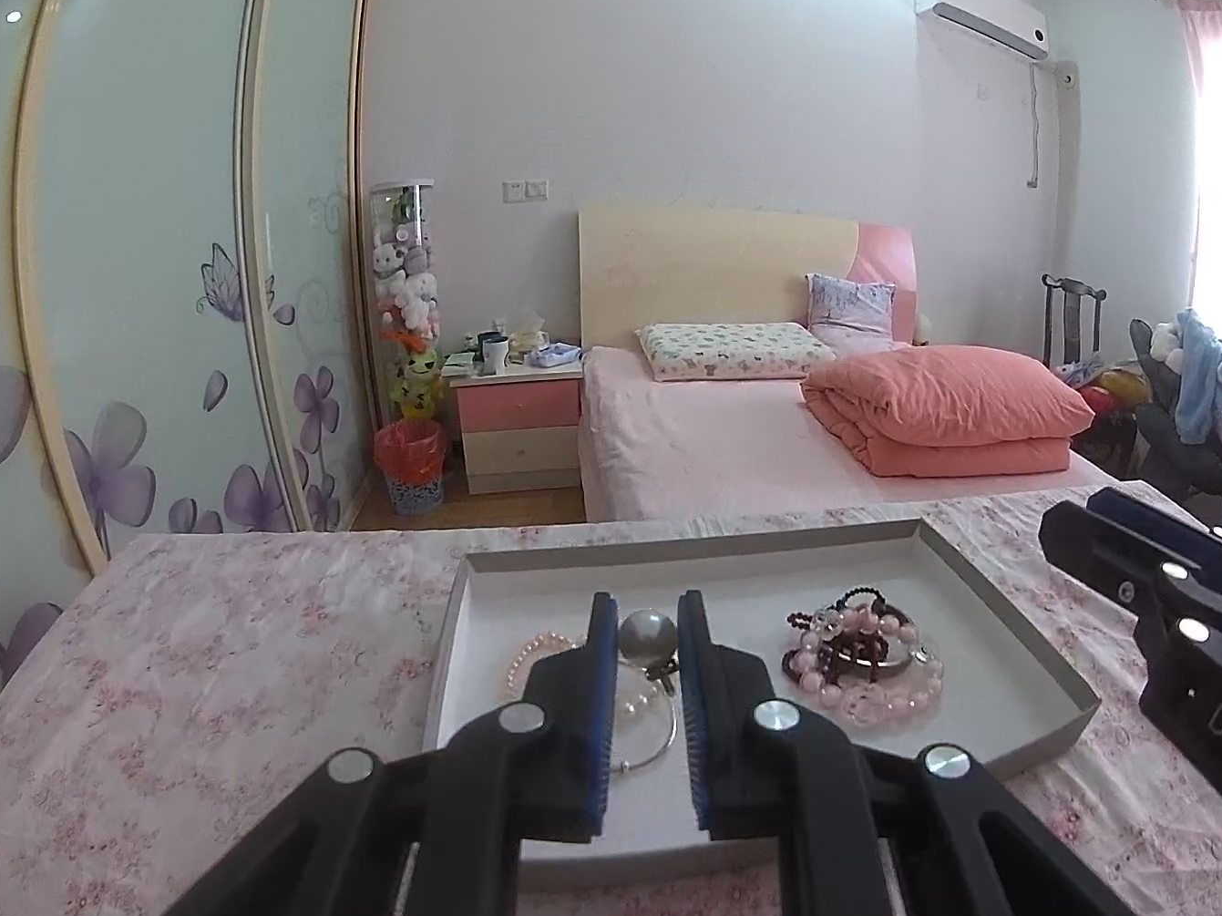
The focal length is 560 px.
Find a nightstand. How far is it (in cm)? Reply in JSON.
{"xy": [520, 416], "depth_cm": 192.2}
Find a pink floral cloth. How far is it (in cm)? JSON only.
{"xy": [201, 678], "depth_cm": 24.7}
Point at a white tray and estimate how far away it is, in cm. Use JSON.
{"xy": [1011, 704], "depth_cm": 24.8}
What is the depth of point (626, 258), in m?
2.03
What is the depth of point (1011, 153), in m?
2.10
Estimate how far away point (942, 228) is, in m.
2.22
